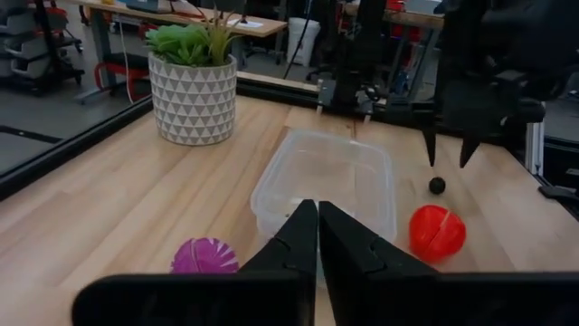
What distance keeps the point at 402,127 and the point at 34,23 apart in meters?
3.30

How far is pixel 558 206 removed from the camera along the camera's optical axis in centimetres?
46.7

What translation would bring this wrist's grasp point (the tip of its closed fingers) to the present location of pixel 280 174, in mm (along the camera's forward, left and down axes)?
(223, 22, -10)

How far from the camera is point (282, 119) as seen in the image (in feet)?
2.03

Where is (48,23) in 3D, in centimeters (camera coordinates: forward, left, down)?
(259.6, 217.7, -127.8)

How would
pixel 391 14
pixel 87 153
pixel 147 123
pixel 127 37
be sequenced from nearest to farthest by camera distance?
pixel 87 153 < pixel 147 123 < pixel 391 14 < pixel 127 37

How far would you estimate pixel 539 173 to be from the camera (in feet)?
1.80

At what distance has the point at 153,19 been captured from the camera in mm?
2054

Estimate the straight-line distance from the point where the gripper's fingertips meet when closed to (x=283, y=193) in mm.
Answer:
291

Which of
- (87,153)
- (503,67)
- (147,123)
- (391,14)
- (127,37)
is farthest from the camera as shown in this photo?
(127,37)

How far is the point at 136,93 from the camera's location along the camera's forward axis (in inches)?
106.85

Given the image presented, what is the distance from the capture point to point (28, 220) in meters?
0.31

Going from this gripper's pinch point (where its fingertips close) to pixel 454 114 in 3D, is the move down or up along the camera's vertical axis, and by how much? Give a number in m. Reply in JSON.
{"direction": "up", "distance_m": 0.079}

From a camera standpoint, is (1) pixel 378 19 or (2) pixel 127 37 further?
(2) pixel 127 37

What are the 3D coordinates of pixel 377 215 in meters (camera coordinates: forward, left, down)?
(0.272, -0.080, 0.047)

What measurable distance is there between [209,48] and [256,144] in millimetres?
169

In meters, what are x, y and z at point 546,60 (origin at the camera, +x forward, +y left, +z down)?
(0.287, -0.253, -0.105)

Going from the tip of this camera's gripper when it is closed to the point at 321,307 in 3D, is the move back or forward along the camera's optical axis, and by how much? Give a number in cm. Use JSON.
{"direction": "forward", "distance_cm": 15.8}

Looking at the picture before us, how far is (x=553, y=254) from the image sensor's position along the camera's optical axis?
370 mm

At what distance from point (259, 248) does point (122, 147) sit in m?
0.28

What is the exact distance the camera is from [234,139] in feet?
1.69

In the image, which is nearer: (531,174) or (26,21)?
(531,174)

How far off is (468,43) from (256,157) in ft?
1.05

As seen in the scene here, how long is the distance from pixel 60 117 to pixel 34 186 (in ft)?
8.14

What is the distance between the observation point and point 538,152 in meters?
0.57

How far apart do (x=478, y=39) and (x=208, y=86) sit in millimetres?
343

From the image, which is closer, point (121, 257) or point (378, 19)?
point (121, 257)
